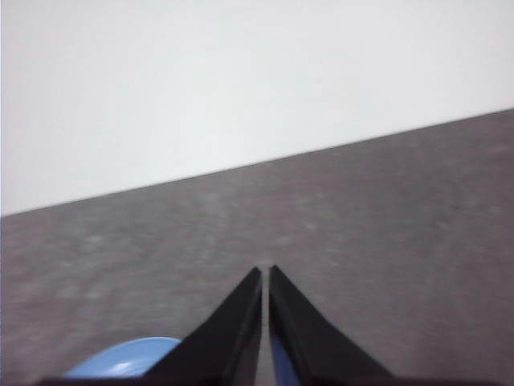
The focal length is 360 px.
how far is the blue plate at (125,359) in front of gripper along the direction its pointing
In inches, please.
Answer: Around 7.1in
From the jaws, how far left or right is the blue plate at (125,359) (inches)?
Answer: Left by 5.6in
how much up/down does the arm need to go, in the end effector's frame, to face the blue plate at (125,359) straight on
In inches, please.
Answer: Down by 8.8in
